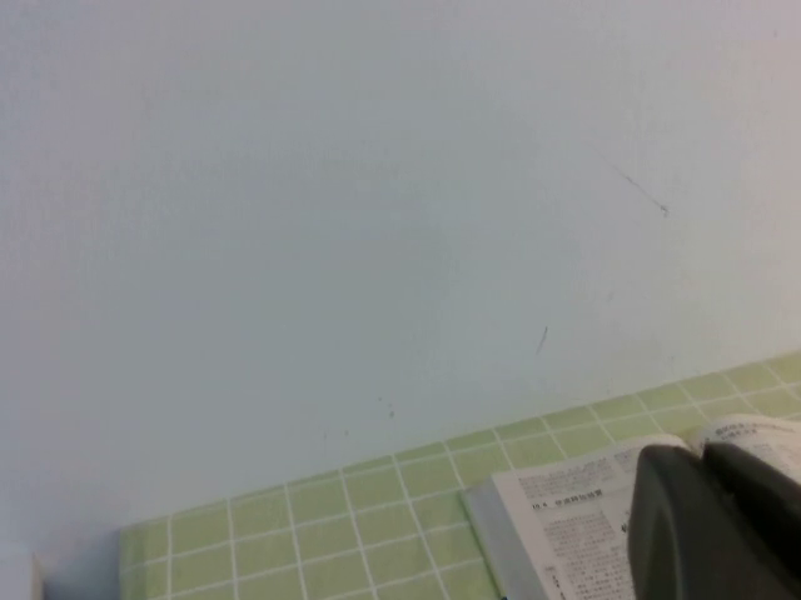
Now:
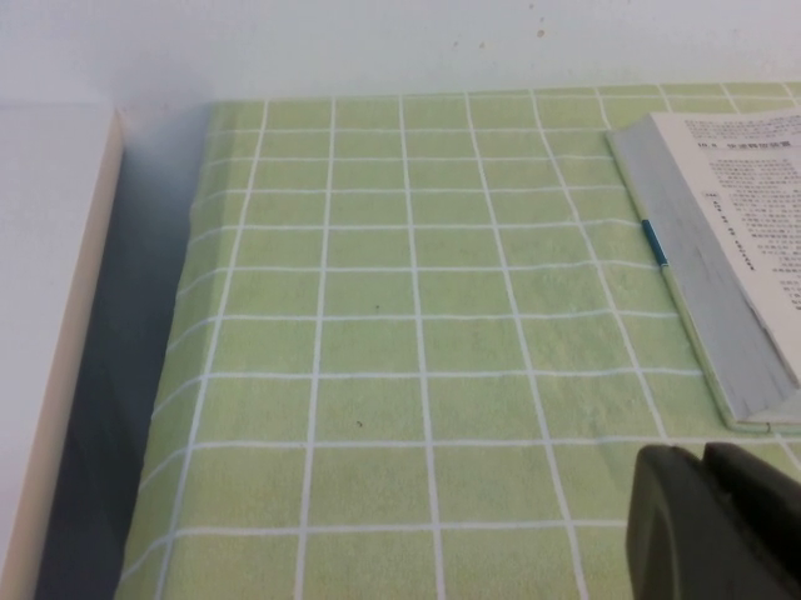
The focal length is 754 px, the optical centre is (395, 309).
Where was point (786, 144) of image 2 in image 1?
[599, 493]
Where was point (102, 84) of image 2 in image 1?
[18, 540]
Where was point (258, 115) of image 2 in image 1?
[163, 538]
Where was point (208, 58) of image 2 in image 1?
[112, 498]
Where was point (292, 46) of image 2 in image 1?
[185, 472]
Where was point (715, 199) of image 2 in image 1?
[553, 573]
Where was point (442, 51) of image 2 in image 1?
[314, 445]
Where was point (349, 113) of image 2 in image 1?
[244, 515]
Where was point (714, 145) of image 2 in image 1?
[544, 505]
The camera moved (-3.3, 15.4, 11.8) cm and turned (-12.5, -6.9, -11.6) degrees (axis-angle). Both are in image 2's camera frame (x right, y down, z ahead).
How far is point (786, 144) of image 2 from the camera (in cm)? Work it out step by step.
Same point in image 1: (599, 493)
Lens distortion: small
With the camera's turn undone = (599, 493) rotated by (12.5, 6.9, 11.6) degrees = (665, 376)
Disparity in y = 376 − 144 = 232 px
Pixels from centre = 376 − 309 = 67 px
Depth = (focal length × move down − pixels from centre × move ahead) / disparity = (754 × 15.4 − 67 × 11.8) / 232 = (11611.6 − 790.6) / 232 = 10821 / 232 = 46.6 cm
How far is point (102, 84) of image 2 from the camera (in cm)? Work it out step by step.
Same point in image 1: (18, 540)
Lens distortion: small
With the camera's turn undone = (18, 540) rotated by (12.5, 6.9, 11.6) degrees = (115, 298)
Disparity in y = 298 − 84 = 214 px
Pixels from centre = 298 − 309 = -11 px
Depth = (focal length × move down − pixels from centre × move ahead) / disparity = (754 × 15.4 − (-11) × 11.8) / 214 = (11611.6 − (-129.8)) / 214 = 11741.4 / 214 = 54.9 cm
